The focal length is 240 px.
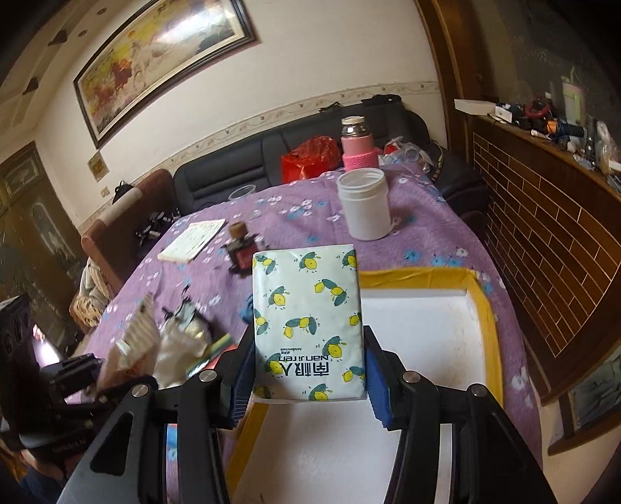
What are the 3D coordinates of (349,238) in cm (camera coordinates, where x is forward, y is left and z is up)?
(42.8, -7.9, 5.4)

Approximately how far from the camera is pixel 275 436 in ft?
0.689

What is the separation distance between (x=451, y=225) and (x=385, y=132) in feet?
3.908

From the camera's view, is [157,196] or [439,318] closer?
[439,318]

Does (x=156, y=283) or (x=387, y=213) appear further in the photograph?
(x=156, y=283)

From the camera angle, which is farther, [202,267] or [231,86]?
[231,86]

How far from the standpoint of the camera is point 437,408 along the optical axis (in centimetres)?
5.5

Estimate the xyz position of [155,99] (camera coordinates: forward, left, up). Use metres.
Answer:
(1.272, 1.224, 1.366)

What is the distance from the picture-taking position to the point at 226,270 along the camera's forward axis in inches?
18.36

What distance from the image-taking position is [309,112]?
4.572 ft

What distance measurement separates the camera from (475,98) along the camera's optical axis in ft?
2.465

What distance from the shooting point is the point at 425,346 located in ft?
0.759

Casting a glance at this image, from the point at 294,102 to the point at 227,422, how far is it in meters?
1.753

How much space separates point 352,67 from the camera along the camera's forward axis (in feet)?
3.732

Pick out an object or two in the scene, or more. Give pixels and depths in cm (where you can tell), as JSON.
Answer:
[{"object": "booklet", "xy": [194, 240], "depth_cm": 63.2}, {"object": "white jar", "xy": [365, 206], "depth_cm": 35.4}, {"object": "brick-faced counter", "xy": [551, 240]}, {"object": "dark ink bottle", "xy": [241, 252], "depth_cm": 39.7}, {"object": "black sofa", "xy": [233, 171], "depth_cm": 147.6}, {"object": "yellow-rimmed white tray", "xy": [485, 306], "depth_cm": 20.2}]

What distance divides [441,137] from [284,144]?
1.151m

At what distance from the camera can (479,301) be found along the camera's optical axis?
21.5 cm

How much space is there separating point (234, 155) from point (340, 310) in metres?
1.631
